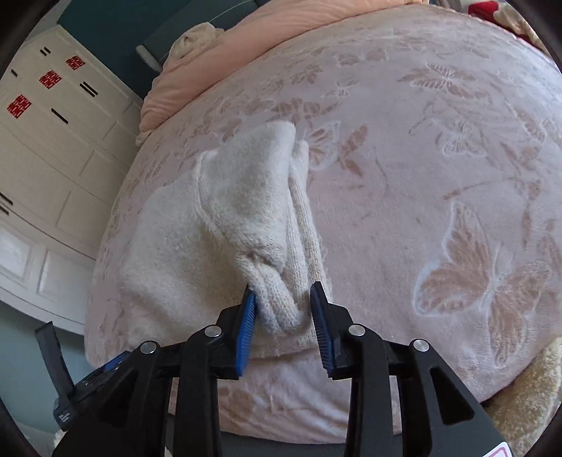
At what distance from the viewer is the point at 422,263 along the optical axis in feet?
0.456

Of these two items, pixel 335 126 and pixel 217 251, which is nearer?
pixel 217 251

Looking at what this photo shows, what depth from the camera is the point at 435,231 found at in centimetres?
14.2

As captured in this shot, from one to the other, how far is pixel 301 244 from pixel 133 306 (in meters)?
0.205

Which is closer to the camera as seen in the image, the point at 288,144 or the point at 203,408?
the point at 203,408

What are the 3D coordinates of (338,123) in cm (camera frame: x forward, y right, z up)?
(24.9, 7.3, 14.6)

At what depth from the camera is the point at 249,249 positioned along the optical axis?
0.135 m

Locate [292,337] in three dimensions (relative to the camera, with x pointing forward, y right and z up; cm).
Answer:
(13.5, 0.7, -6.8)

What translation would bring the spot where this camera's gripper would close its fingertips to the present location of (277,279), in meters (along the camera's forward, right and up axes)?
(0.001, -0.004, 0.010)

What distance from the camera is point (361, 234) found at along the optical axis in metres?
0.174

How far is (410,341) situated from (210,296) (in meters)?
0.151

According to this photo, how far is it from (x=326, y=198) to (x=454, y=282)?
0.140 m

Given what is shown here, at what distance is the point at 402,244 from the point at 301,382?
136 millimetres

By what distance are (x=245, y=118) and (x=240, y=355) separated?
1.375ft

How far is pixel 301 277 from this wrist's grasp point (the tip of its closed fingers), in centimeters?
1.6

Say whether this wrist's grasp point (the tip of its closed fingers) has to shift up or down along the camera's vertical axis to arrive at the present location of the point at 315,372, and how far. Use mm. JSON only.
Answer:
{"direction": "down", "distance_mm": 68}

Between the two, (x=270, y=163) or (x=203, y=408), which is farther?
(x=270, y=163)

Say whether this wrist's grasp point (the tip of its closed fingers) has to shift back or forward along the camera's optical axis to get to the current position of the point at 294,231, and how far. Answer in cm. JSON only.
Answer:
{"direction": "forward", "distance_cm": 2.0}

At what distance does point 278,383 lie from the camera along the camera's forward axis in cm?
15.1

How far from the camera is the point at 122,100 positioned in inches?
50.68

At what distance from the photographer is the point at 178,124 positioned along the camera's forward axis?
2.109 ft

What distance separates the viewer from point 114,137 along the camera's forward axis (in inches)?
47.67

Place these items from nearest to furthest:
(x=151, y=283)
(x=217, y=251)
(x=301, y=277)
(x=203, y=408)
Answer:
(x=203, y=408) < (x=301, y=277) < (x=217, y=251) < (x=151, y=283)

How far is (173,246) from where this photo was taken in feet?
0.625

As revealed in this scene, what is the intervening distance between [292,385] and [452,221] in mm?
185

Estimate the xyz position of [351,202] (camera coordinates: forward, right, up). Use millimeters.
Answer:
(192, 64, 31)

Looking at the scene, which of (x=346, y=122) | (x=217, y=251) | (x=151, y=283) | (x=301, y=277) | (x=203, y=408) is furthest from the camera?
(x=346, y=122)
